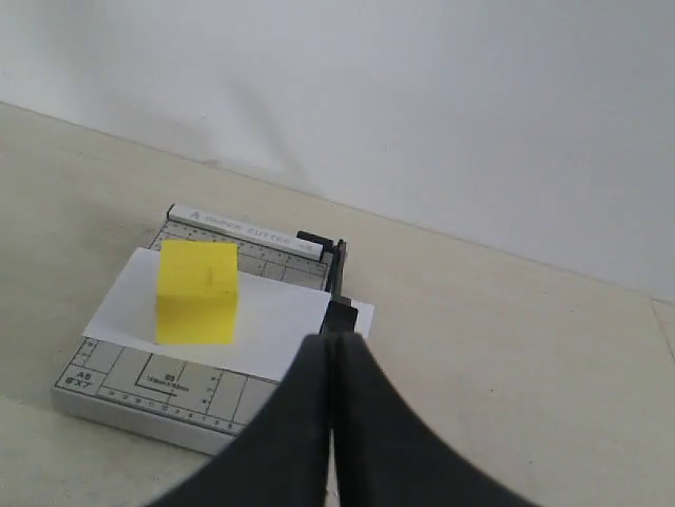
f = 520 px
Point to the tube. No tube in view, so I can't say.
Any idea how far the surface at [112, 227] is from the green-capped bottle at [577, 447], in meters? There isn't a green-capped bottle in this view.
Find the cube. Give the pixel, then the depth in meters. [197, 290], 0.398 m
paper visible? yes
